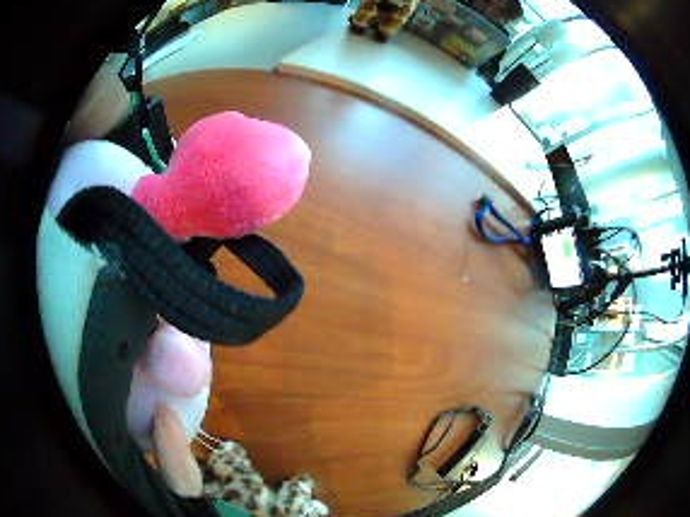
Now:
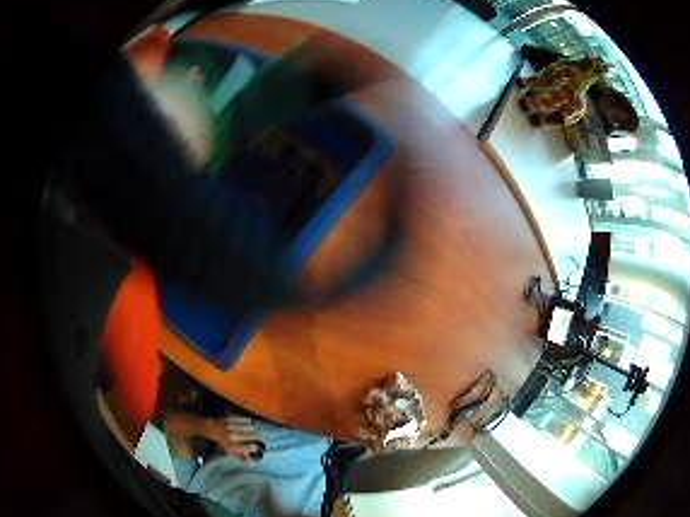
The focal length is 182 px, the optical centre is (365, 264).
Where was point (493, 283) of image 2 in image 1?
[363, 230]
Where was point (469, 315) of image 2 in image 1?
[324, 309]
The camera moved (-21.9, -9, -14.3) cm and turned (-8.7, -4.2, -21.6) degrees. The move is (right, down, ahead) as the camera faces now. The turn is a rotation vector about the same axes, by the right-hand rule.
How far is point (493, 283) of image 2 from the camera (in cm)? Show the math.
In image 1: (363, 230)
Lens distortion: too large to triangulate
Depth ~ 30.5 cm
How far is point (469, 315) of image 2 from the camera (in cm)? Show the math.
In image 1: (324, 309)
Lens distortion: too large to triangulate
Depth ~ 29.7 cm
